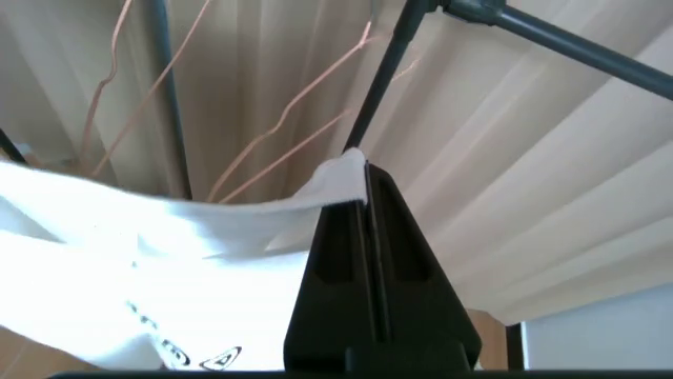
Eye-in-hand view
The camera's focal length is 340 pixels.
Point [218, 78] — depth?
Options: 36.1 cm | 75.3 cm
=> 75.3 cm
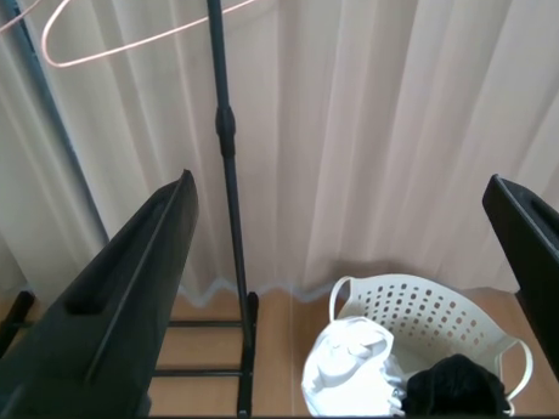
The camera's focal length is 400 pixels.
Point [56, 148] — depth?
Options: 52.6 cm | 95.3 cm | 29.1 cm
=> 95.3 cm
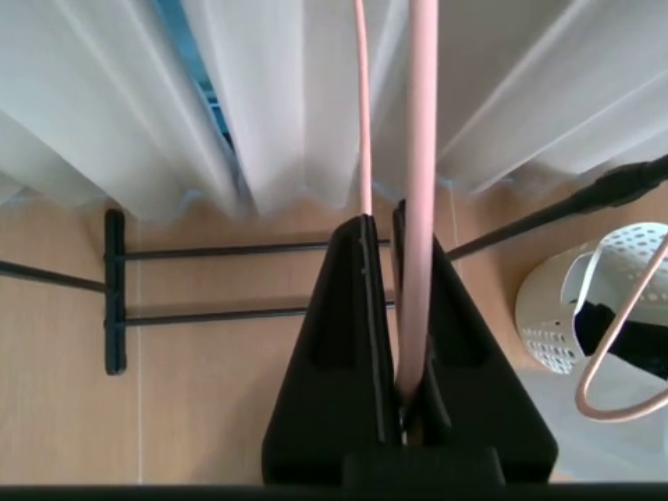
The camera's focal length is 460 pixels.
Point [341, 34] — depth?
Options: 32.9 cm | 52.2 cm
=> 52.2 cm
